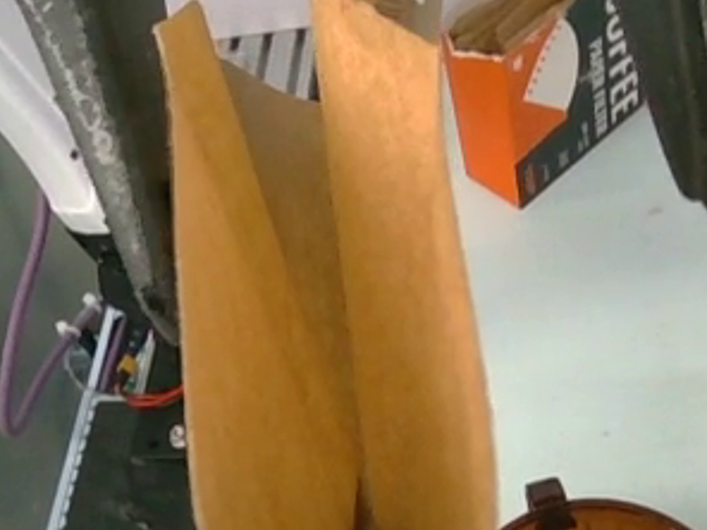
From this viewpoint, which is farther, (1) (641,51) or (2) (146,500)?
(2) (146,500)

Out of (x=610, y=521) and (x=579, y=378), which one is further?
(x=579, y=378)

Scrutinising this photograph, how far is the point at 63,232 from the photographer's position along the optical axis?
0.741 m

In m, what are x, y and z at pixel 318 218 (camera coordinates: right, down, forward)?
(-0.004, -0.005, 0.103)

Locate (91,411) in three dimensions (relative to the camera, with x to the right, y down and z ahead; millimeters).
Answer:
(-175, 99, 623)

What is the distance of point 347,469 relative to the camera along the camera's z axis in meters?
0.093

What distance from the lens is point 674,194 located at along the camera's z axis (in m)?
0.629

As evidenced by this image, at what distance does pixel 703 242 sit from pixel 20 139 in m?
0.412

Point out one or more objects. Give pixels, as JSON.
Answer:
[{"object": "filter", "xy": [328, 354]}]

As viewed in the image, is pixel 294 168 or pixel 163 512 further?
pixel 163 512

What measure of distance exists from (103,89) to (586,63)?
54.2 centimetres

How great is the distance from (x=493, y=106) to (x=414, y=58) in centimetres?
51.5

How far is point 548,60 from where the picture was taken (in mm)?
589

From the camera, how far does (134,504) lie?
0.569 metres

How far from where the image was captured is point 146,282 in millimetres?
121

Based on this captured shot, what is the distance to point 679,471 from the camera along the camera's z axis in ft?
1.661

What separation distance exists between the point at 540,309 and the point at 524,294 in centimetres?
1.6

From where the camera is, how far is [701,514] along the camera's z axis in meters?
0.488
